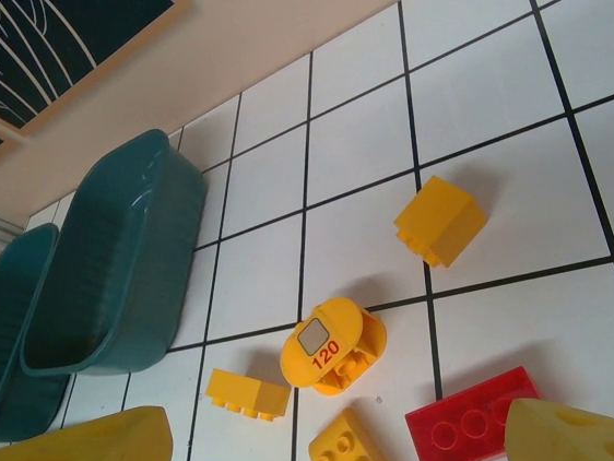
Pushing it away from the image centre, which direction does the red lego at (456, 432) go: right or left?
right
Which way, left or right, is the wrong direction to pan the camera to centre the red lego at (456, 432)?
left
